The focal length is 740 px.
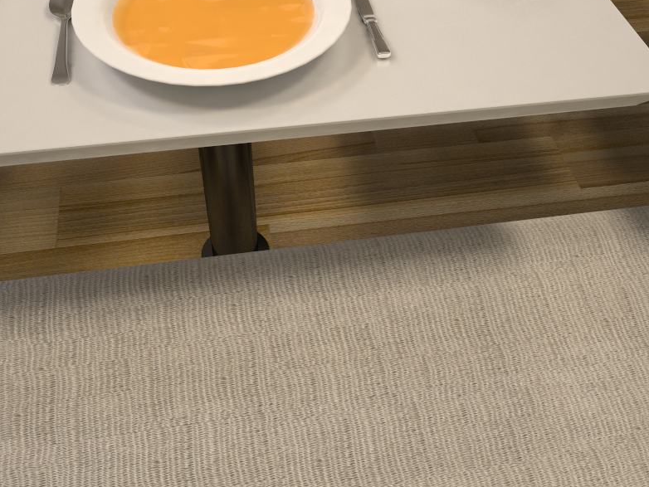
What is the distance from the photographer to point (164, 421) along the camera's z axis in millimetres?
847

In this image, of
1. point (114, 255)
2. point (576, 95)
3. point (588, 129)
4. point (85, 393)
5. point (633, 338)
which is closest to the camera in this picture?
point (576, 95)

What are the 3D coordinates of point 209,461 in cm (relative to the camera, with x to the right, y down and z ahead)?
(-13, 24, 83)

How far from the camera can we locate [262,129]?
2.48 ft

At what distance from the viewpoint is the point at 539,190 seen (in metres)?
1.78

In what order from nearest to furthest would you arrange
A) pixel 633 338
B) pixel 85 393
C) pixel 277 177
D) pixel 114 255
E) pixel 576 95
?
pixel 576 95, pixel 85 393, pixel 633 338, pixel 114 255, pixel 277 177

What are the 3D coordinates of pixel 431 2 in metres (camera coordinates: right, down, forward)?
(0.13, -0.30, 0.92)

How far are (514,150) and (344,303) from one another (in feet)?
3.61

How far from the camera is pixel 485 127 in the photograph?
1932mm

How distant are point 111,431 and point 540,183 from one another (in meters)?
1.28

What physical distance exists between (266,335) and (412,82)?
348 mm

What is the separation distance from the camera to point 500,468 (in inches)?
33.4

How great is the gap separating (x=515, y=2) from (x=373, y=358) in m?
0.48

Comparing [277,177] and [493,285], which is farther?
[277,177]

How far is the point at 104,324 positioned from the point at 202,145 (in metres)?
0.27

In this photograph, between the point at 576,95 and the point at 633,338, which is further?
the point at 633,338

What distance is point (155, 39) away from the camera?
0.82 metres

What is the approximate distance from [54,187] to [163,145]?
1.09m

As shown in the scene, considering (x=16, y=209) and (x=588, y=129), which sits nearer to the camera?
(x=16, y=209)

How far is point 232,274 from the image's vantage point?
0.94m

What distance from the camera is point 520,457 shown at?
0.86m

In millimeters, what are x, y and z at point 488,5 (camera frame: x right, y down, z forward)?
(207, -301, 919)

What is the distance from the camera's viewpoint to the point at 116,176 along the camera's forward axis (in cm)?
178
